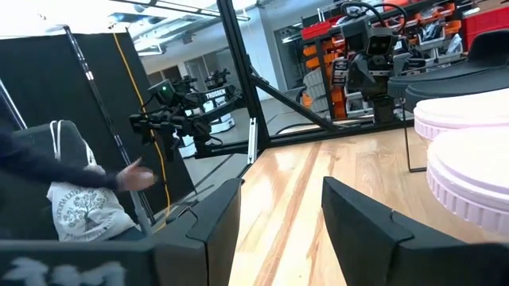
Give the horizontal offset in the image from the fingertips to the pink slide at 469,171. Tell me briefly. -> Estimate: 3.6 in right.
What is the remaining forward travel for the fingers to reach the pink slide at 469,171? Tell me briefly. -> Approx. 0.5 in.
